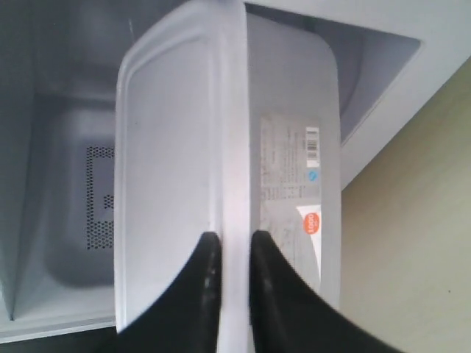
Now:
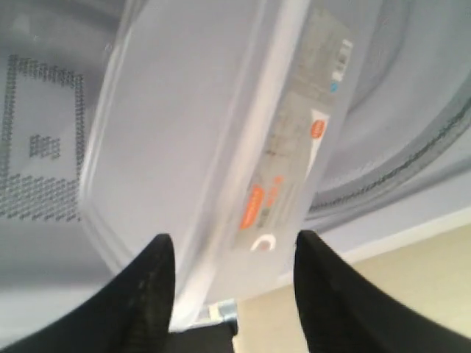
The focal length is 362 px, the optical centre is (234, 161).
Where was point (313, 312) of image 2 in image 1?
on the gripper
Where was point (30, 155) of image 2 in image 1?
[105, 208]
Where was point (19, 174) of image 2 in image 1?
[99, 221]
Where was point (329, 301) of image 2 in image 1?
on the gripper
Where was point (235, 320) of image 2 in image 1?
hidden
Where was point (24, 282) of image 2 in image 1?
[104, 282]
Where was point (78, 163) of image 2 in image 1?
hidden
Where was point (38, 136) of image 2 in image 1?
[108, 196]
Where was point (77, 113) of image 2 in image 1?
hidden
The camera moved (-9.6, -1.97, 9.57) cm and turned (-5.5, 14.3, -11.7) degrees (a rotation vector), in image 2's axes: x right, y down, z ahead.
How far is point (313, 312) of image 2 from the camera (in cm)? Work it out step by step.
In image 1: it moves with the camera, so can't triangulate
Depth ≈ 9.7 cm
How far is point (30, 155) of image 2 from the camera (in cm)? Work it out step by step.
In image 1: (105, 208)
Lens distortion: small
Without the rotation = (105, 208) rotated by (5.5, -14.3, 11.7) degrees = (-12, 136)
Shift in x = -12 − 30 = -42 px
Pixels from centre = -12 − 234 = -246 px
Depth = (focal length × move right − pixels from centre × move ahead) ÷ shift = (362 × (-9.6) − (-246) × 9.57) ÷ (-42) = (-3475.2 − (-2354.22)) ÷ (-42) = -1120.98 ÷ (-42) = 26.7 cm
